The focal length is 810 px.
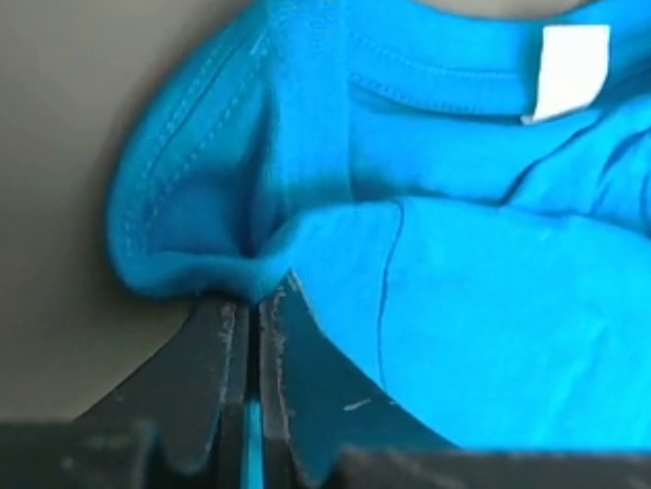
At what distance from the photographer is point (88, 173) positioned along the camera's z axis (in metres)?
0.127

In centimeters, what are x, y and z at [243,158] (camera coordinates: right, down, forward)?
(-1.5, -1.6, 14.5)

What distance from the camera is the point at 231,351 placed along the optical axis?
10.2cm

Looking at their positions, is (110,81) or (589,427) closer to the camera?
(110,81)

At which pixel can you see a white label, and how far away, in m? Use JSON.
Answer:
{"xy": [573, 71], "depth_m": 0.199}

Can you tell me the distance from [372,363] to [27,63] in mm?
95

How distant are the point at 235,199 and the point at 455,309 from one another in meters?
0.065

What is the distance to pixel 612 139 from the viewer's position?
21.2 centimetres

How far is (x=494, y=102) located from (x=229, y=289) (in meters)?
0.088

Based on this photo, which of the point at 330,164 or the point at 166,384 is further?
the point at 330,164

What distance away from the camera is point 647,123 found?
218 millimetres

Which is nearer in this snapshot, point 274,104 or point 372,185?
point 274,104

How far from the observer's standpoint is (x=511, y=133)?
0.624ft

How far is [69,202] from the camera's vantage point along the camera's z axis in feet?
0.413

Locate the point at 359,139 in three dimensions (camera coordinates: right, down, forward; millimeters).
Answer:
(7, -21, 165)

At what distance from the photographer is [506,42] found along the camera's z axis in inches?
7.27

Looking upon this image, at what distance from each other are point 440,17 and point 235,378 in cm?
10.5

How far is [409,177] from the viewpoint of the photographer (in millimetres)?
175
